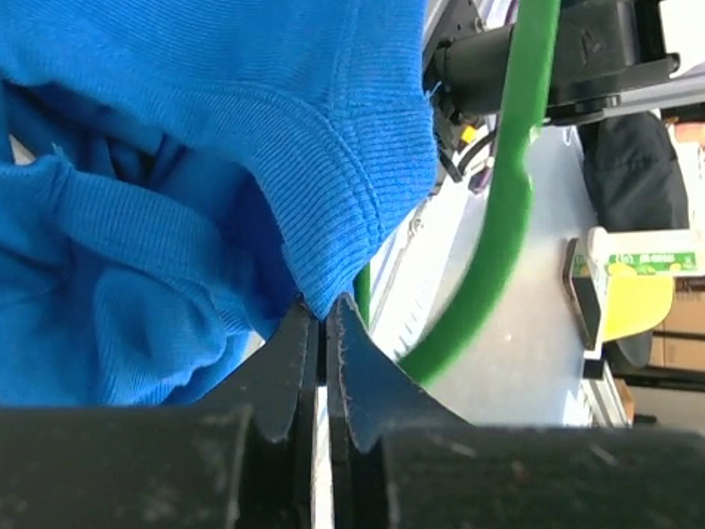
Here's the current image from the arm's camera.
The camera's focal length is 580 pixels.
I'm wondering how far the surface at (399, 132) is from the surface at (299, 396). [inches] 3.2 inches
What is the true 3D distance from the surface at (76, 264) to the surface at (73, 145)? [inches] 1.7 inches
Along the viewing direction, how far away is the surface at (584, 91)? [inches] 14.7 inches
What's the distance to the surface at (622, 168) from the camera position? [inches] 31.3 inches
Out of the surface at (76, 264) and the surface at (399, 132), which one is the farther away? The surface at (76, 264)
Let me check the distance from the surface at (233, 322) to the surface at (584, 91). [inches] 11.9 inches
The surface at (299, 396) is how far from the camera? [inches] 3.3 inches
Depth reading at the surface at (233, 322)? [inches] 6.8 inches
